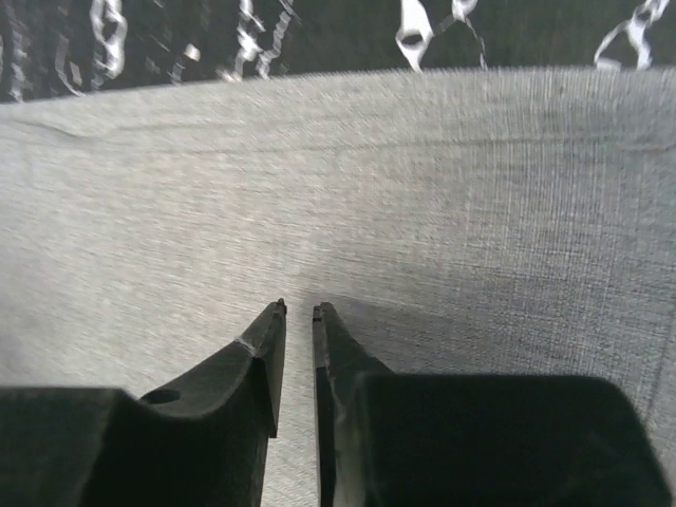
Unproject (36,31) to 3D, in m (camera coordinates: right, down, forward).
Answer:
(-0.170, -0.126, 0.250)

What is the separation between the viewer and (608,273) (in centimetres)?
11.6

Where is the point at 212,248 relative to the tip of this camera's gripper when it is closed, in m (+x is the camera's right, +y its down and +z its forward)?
(-0.039, -0.021, 0.041)

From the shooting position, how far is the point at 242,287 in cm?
18.3

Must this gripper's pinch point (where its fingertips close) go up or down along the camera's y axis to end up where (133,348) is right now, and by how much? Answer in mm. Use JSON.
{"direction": "down", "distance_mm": 29}

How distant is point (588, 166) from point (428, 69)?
5.2 centimetres

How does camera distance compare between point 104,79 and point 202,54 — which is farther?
point 104,79

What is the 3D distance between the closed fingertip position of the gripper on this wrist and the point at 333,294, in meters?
0.018

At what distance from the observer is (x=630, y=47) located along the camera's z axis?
11.0 centimetres

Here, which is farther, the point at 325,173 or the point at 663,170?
the point at 325,173

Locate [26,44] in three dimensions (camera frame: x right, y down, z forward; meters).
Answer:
(-0.181, -0.121, 0.257)

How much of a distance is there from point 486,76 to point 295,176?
0.071 m

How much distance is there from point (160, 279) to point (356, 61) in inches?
5.16

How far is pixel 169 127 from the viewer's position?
0.648 ft

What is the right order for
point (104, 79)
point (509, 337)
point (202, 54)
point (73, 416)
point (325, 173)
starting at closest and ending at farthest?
1. point (73, 416)
2. point (509, 337)
3. point (325, 173)
4. point (202, 54)
5. point (104, 79)

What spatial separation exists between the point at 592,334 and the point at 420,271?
0.159ft

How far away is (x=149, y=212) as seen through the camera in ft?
0.688

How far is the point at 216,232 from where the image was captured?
0.188m

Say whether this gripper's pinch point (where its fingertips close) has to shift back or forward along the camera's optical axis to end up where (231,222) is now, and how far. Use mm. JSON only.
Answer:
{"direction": "forward", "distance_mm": 34}

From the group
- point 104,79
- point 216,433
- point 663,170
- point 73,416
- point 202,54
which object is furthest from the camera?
point 104,79

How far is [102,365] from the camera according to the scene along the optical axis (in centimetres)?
24.3

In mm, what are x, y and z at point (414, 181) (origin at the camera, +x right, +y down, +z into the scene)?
(23, -22, 141)

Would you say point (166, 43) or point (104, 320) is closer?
point (166, 43)

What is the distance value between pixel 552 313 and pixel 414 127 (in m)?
0.066

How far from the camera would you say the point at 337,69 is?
0.497 ft

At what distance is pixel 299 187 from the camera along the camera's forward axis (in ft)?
0.537

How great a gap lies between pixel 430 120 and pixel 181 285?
5.09 inches
